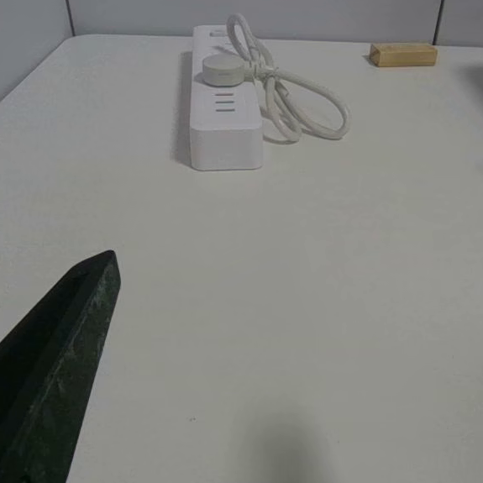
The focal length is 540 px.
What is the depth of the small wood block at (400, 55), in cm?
53.2
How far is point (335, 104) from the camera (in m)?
0.439
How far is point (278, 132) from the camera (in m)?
0.416
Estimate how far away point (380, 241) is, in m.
0.322
